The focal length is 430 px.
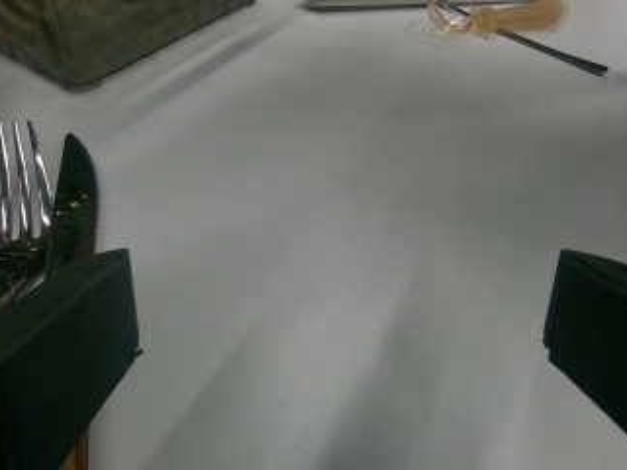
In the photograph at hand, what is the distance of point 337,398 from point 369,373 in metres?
0.014

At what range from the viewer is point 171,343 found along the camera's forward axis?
0.426 ft

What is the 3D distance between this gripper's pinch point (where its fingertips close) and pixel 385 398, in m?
0.049

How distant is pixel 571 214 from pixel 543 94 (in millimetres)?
104

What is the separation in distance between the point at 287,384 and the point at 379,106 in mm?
157

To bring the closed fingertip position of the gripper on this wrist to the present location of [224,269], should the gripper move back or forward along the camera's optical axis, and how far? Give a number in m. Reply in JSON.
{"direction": "forward", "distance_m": 0.036}

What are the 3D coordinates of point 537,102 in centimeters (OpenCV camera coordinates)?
(13.5, -8.0, 25.8)

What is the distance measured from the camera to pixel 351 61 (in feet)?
0.824

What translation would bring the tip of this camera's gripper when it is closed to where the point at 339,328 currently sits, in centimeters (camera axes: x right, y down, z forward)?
(0.2, 2.4, 2.9)

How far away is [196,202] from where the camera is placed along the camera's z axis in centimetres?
16.6

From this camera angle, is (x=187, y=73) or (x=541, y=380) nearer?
(x=541, y=380)

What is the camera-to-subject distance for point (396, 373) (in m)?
0.137

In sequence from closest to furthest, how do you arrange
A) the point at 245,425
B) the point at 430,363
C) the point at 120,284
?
the point at 120,284 < the point at 245,425 < the point at 430,363

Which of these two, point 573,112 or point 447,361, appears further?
point 573,112

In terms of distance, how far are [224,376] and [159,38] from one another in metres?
0.179

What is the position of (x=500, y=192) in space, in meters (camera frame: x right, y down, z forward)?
(0.087, -0.020, 0.201)

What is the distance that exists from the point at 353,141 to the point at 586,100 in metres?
0.171

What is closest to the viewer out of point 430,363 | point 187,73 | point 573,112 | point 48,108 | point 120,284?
point 120,284

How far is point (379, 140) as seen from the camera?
0.210m

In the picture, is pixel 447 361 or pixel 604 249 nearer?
pixel 447 361

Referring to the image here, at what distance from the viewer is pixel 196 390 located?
0.402 ft

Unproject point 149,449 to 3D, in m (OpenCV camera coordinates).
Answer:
(-0.044, 0.057, 0.111)

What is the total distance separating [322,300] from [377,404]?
1.50 inches

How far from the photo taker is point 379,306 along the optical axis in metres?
0.151

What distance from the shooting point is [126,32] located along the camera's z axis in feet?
0.648

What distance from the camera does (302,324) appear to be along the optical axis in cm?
14.2

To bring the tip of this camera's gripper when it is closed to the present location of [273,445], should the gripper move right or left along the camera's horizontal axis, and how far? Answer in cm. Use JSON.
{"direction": "left", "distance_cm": 1.8}
